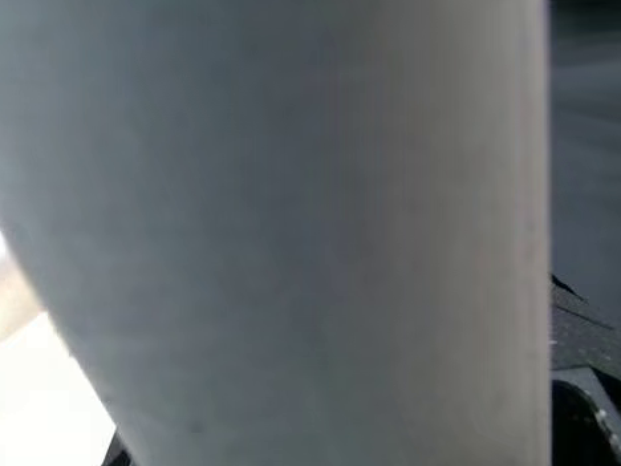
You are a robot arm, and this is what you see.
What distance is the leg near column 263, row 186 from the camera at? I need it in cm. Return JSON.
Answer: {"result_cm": 4.9}
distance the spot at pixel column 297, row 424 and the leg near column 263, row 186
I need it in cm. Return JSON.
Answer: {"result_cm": 2.8}
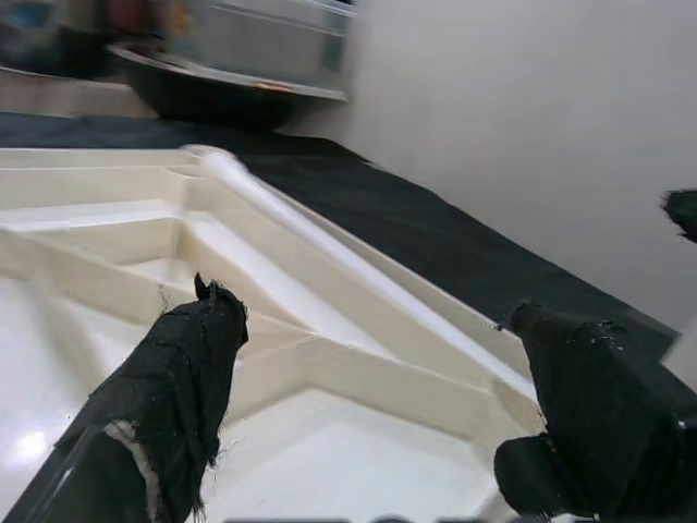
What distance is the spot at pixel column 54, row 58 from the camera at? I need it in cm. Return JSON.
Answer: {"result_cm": 88.5}
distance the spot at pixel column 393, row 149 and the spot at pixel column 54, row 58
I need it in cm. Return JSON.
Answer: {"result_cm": 70.3}
